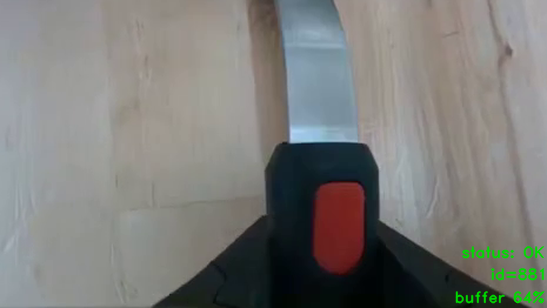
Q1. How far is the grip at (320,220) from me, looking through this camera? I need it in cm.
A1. 7.9 centimetres

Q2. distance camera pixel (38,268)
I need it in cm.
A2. 10.3 centimetres

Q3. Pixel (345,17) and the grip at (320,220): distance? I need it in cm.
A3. 6.4 centimetres

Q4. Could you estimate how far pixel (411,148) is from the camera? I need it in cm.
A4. 10.7 centimetres

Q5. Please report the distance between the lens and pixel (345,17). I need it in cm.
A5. 11.2 centimetres

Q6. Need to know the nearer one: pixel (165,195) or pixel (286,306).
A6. pixel (286,306)

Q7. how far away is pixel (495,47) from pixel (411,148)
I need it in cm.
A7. 4.0 centimetres

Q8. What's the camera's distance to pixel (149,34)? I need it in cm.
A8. 11.0 centimetres

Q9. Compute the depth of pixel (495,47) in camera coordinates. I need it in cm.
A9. 11.1 centimetres

